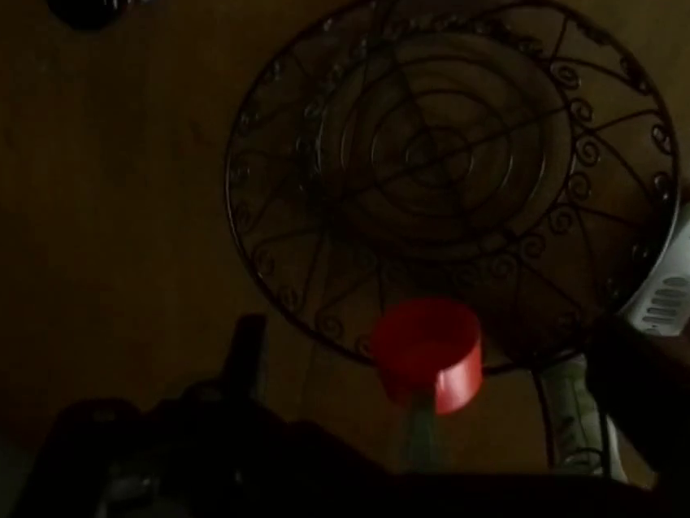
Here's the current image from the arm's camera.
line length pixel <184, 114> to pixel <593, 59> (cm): 33.4
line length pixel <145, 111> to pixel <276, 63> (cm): 14.0
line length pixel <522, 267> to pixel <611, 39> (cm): 19.9
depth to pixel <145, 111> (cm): 53.5
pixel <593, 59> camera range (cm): 44.6
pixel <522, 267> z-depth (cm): 54.6
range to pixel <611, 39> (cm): 43.4
